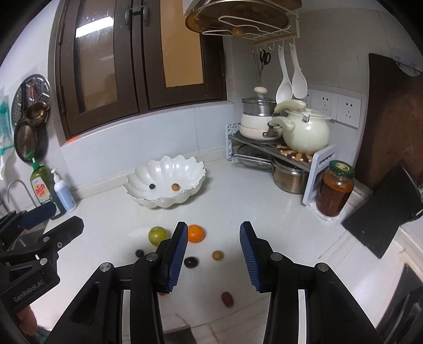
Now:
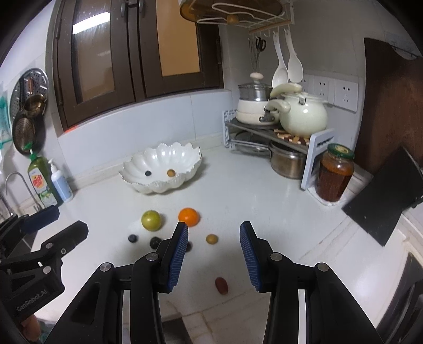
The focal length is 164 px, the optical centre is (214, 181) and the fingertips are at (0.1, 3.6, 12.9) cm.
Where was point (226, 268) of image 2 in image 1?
[232, 283]
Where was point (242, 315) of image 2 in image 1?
[247, 326]
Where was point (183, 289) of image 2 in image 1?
[191, 302]
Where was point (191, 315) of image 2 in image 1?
[199, 326]
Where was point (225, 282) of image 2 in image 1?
[231, 296]
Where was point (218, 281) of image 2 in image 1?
[224, 295]
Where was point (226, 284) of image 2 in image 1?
[232, 298]
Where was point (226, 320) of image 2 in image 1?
[232, 330]
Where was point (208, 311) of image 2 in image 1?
[215, 322]
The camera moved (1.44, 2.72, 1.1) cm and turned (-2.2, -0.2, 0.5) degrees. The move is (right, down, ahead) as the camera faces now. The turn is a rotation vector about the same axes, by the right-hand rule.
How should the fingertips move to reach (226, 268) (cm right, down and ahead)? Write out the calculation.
Same point in image 1: (232, 283)
Lens distortion: too large to triangulate
Depth ≈ 26.6 cm
Right of the camera ≈ 2.3 cm
Down from the camera ≈ 15.8 cm
Offset = (right, down, depth) - fingertips = (2.3, 15.8, 26.6) - (0.1, 3.6, 12.9) = (2.2, 12.2, 13.7) cm
Between the fingers? no
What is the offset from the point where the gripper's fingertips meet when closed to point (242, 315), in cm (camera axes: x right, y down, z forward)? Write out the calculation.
Same point in image 1: (247, 326)
Lens distortion: too large to triangulate
Depth ≈ 18.9 cm
Right of the camera ≈ 4.5 cm
Down from the camera ≈ 21.0 cm
Offset = (right, down, depth) - fingertips = (4.5, 21.0, 18.9) - (0.1, 3.6, 12.9) = (4.4, 17.4, 6.0) cm
Between the fingers? no
